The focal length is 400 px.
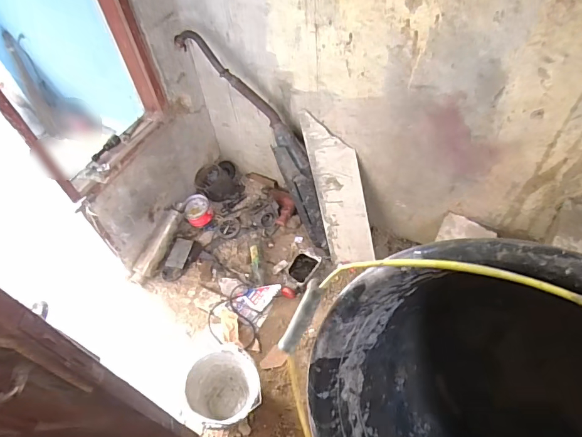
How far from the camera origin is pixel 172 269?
1.742 m

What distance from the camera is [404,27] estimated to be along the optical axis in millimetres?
1068

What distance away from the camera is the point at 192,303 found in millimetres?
1665

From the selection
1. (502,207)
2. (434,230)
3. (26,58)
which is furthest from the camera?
(26,58)

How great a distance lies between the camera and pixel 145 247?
174.6 centimetres

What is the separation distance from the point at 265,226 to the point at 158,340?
2.542 ft

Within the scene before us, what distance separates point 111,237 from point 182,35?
812 mm

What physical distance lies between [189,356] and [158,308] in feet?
0.978

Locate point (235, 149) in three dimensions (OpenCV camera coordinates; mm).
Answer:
(-265, -328, 1917)

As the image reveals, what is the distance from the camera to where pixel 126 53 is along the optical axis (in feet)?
4.410

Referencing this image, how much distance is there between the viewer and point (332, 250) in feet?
5.505

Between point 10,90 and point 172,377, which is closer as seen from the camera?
point 172,377

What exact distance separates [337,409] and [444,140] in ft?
3.636

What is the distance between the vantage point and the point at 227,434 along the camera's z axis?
1.350m

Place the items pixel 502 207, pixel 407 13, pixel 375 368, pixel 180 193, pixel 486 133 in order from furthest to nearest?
1. pixel 180 193
2. pixel 502 207
3. pixel 486 133
4. pixel 407 13
5. pixel 375 368

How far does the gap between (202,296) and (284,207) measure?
1.760 ft

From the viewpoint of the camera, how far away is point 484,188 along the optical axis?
1.352 meters

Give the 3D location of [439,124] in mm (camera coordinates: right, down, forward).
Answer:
(462, -293, 1244)

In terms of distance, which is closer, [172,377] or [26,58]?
[172,377]

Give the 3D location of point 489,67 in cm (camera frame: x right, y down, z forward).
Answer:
(52.0, -39.5, 105.1)

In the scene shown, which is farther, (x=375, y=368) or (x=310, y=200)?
(x=310, y=200)

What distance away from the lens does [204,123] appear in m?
1.813

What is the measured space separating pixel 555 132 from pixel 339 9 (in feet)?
2.252
